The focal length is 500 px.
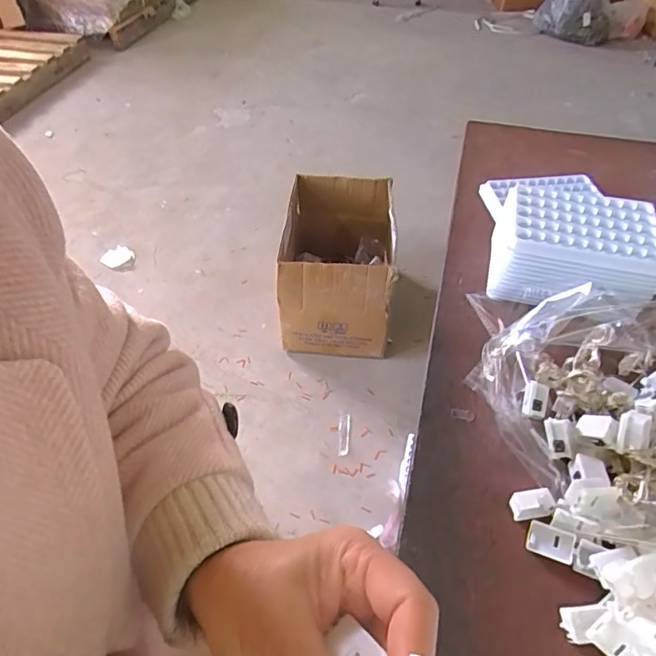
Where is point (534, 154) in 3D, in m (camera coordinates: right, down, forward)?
(0.265, -0.222, 0.631)

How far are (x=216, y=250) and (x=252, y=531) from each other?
4.691 feet

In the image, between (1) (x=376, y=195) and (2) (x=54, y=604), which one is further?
(1) (x=376, y=195)

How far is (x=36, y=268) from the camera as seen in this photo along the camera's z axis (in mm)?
218

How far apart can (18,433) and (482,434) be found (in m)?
0.307

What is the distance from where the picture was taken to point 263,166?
1.856m

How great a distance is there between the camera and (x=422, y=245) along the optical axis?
160.3 cm

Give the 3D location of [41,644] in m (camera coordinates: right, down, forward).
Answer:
(-0.115, 0.127, 0.202)

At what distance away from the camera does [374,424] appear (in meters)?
1.184

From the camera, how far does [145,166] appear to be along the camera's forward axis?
191.8 centimetres

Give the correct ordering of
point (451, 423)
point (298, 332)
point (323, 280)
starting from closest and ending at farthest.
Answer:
point (451, 423), point (323, 280), point (298, 332)

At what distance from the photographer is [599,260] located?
42.3 centimetres

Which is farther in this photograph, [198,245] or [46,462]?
[198,245]

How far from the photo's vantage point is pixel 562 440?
0.347 m

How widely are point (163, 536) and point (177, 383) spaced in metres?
0.114

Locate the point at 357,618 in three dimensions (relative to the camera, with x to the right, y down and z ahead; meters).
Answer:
(0.012, 0.122, 0.213)

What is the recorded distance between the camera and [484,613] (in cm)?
30.4

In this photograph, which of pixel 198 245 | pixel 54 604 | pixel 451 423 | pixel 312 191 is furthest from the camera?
pixel 198 245

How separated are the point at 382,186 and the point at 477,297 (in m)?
0.899

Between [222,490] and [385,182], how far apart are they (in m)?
1.146

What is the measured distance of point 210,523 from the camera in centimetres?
25.4

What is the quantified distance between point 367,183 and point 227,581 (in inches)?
47.70

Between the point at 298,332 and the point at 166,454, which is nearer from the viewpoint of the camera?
the point at 166,454
